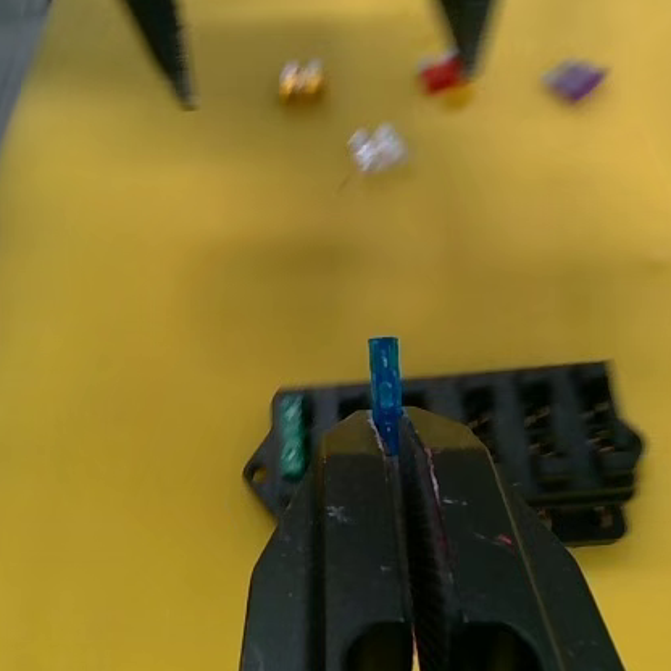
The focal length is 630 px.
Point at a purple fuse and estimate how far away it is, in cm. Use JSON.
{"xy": [573, 79], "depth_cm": 24.8}
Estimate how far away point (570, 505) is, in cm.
15.5
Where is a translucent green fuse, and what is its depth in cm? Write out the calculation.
Location: (289, 408)
Edges: (291, 395), (294, 479)
Size in the image = √((294 - 291)² + (479 - 395)²) = 84 px
Actual size ≈ 2.4 cm
Distance from the camera = focal length × actual size / size in the image = 630 × 2.4 / 84 = 18.0 cm
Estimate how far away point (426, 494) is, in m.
0.07
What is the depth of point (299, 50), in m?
0.27
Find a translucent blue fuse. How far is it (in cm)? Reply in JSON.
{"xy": [386, 384], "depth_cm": 9.4}
